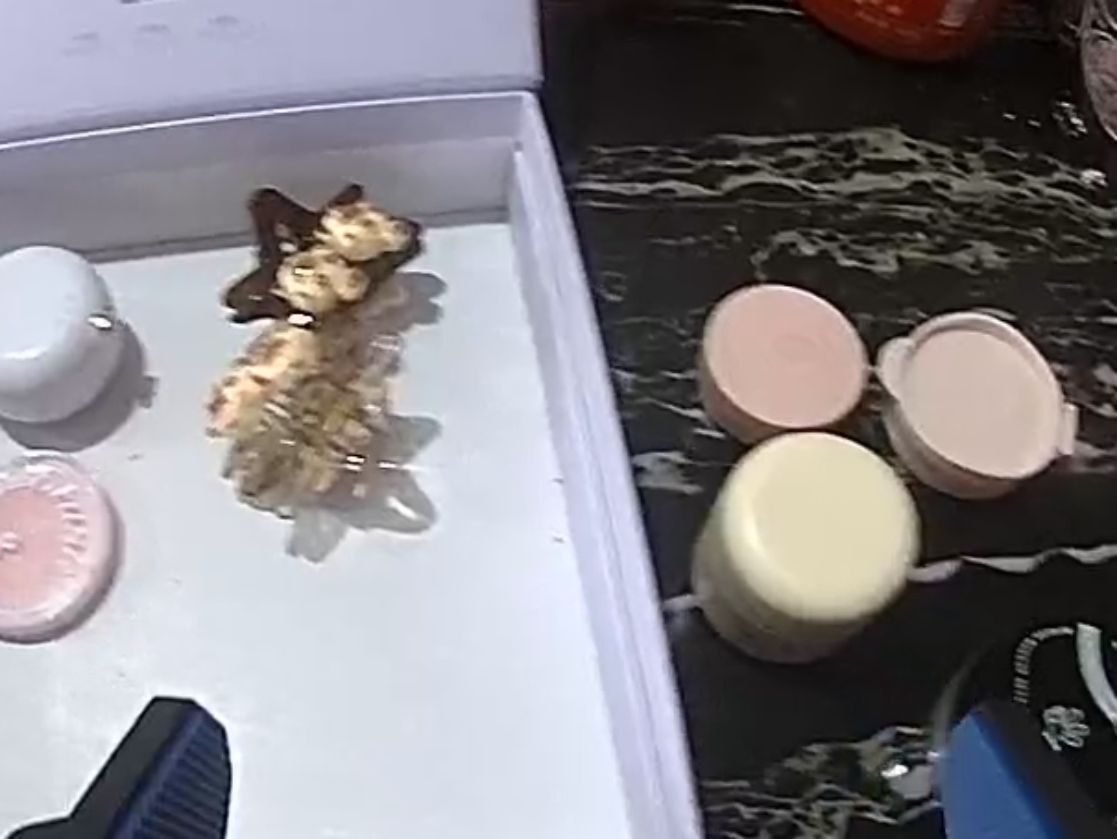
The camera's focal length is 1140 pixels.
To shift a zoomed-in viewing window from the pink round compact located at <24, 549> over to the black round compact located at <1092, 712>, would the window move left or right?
Right
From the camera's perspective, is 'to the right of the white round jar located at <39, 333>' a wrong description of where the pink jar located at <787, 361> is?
No
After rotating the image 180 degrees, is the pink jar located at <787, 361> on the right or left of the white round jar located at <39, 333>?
Left
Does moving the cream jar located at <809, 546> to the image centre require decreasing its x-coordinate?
Yes
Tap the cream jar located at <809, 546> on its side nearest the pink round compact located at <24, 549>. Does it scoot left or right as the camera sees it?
Right
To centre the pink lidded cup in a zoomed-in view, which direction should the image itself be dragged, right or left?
Left
